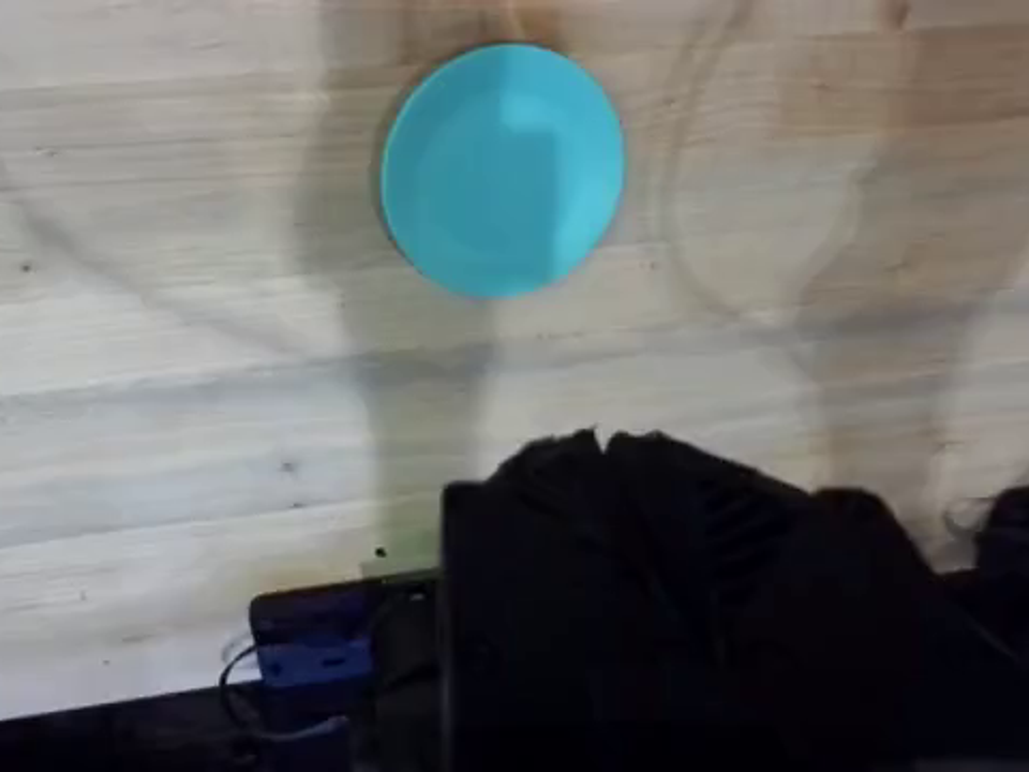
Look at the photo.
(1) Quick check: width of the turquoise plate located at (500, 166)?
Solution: Roughly 11.5 cm.
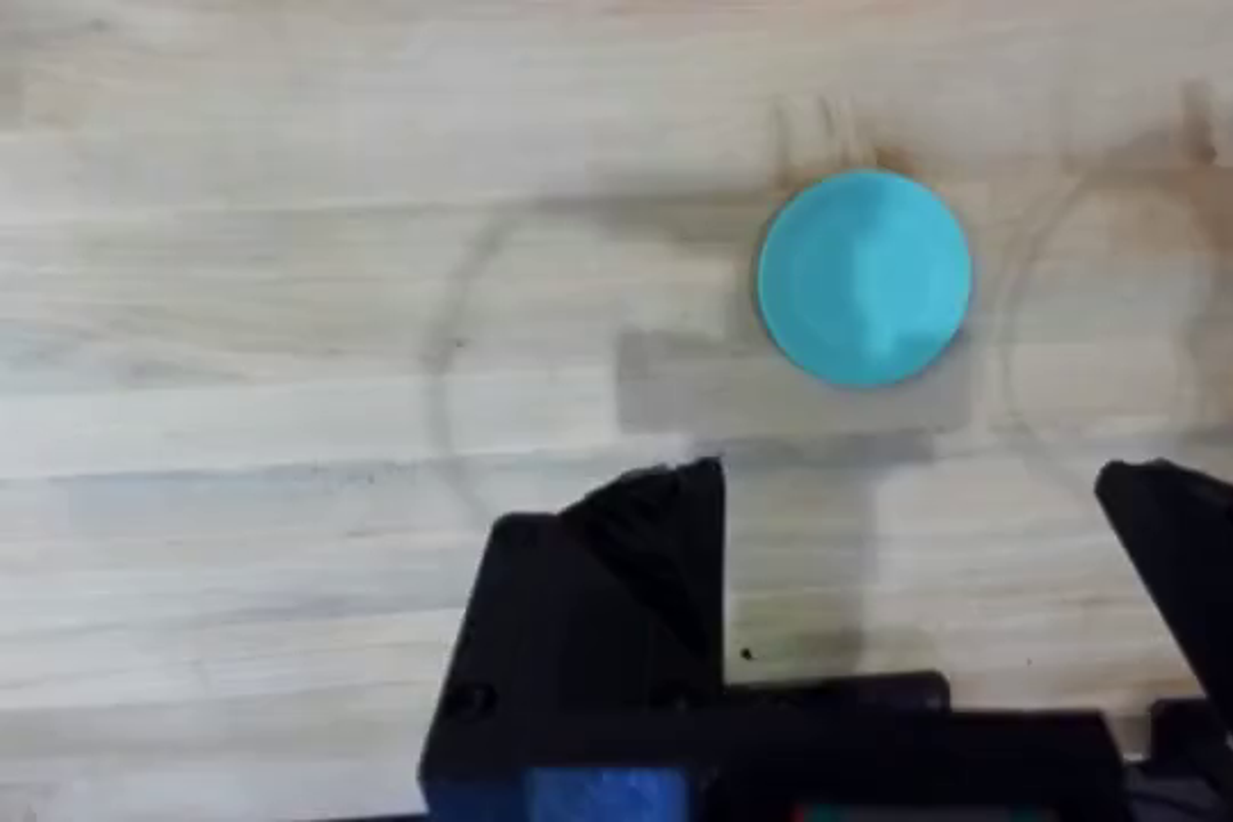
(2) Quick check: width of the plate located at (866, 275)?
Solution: Roughly 11.7 cm.
